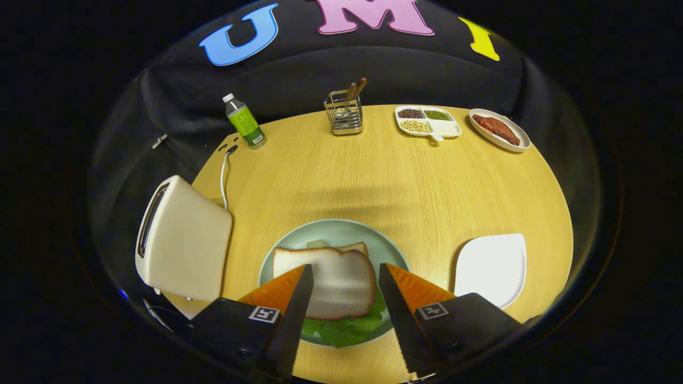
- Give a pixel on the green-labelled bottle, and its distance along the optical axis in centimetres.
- x=244, y=121, 38 cm
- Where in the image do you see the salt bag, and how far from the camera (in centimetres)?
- The camera can't see the salt bag from here.
